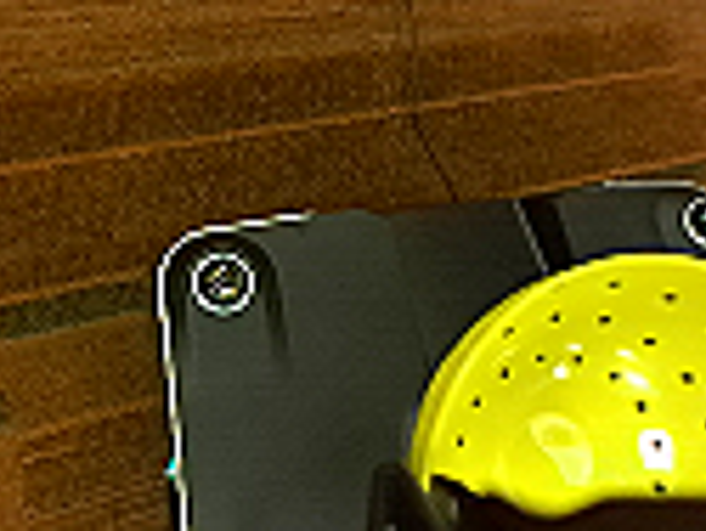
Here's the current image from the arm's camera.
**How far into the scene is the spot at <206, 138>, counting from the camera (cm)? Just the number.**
76.8

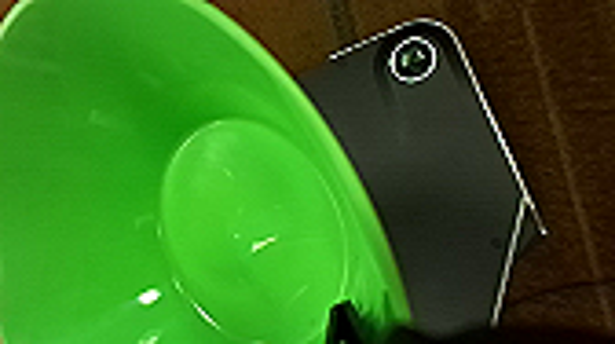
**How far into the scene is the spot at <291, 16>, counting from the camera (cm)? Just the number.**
75.6

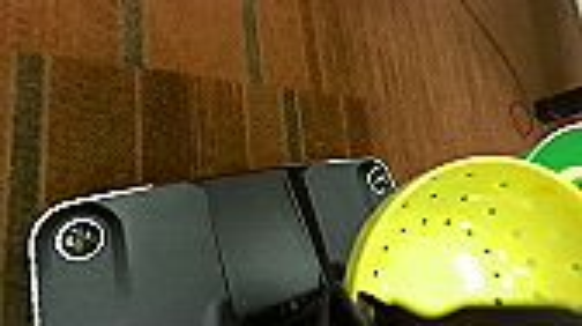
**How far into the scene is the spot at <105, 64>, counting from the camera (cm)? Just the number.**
72.7

